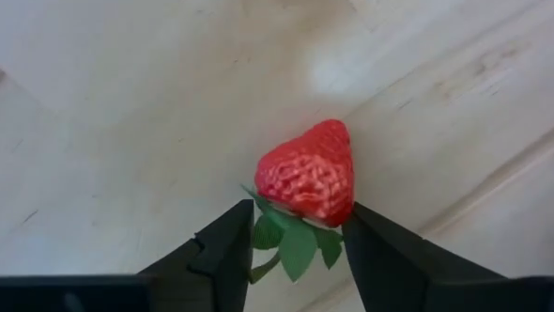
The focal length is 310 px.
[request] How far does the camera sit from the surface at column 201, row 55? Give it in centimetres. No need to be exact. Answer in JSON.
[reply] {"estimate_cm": 10}
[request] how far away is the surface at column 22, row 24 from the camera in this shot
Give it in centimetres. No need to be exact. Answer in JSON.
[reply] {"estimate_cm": 9}
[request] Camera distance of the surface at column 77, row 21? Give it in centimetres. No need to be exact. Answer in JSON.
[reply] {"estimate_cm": 9}
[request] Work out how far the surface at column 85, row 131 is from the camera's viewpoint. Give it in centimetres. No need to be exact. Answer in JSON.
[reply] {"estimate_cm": 11}
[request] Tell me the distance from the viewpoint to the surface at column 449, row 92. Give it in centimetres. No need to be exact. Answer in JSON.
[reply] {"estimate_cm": 11}
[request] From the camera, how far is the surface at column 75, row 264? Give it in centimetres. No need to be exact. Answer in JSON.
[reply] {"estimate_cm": 12}
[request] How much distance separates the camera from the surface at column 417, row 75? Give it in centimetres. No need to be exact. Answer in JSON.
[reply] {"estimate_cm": 11}
